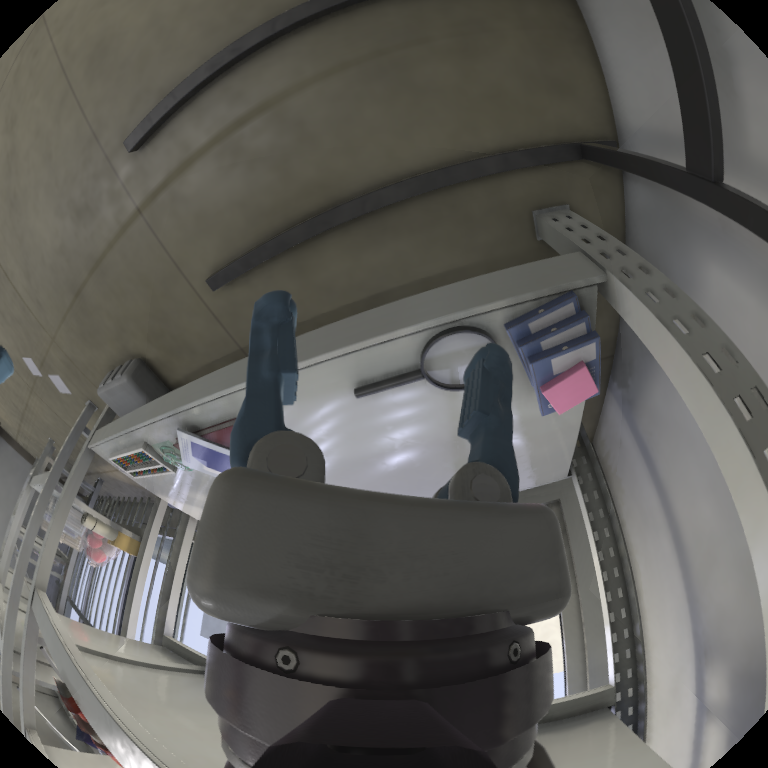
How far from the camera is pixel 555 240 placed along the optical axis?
1.010 ft

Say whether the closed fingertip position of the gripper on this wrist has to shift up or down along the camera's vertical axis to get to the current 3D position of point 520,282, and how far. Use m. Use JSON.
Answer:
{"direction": "up", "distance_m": 0.075}

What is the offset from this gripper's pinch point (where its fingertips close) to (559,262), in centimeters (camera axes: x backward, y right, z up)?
(-13.0, 17.4, 10.2)

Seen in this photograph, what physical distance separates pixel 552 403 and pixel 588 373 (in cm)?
5.0

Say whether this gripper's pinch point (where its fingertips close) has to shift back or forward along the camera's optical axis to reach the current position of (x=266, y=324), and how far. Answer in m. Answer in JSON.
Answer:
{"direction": "back", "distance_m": 0.027}

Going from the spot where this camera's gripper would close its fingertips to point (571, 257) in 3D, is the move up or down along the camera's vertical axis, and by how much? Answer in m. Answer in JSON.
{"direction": "up", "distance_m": 0.110}

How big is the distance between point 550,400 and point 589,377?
47 millimetres

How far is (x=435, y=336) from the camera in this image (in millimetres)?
273

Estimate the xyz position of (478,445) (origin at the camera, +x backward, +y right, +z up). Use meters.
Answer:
(-0.092, 0.030, -0.020)

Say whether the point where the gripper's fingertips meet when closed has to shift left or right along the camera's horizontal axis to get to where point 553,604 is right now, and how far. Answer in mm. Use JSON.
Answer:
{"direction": "right", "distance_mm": 31}

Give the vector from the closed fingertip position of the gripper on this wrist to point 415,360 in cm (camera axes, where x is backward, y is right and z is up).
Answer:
(-17.7, 3.0, 0.4)

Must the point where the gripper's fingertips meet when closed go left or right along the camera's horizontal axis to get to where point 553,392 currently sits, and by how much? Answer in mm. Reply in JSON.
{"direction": "right", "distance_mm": 165}

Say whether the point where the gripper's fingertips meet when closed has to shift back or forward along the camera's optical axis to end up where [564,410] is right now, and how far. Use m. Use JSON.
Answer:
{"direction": "forward", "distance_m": 0.165}

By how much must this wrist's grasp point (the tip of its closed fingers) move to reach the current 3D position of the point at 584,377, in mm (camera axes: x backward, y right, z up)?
(-129, 193, -13)

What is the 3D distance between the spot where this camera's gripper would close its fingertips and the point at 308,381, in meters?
0.22

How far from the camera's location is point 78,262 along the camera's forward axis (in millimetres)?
354

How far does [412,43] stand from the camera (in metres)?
0.19

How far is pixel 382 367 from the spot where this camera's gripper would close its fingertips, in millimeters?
184

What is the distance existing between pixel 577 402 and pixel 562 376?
0.05 metres

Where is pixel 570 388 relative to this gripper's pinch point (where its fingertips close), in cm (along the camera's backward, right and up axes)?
(-14.0, 18.3, -2.4)
